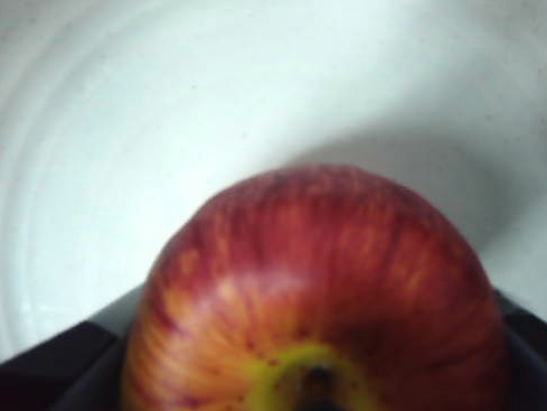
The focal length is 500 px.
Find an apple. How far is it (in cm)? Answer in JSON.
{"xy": [316, 292], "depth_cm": 7.2}
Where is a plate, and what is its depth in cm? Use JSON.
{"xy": [228, 78], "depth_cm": 13.2}
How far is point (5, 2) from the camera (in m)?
0.113
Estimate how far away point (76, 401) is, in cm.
5.4
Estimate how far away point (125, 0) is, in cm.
12.2
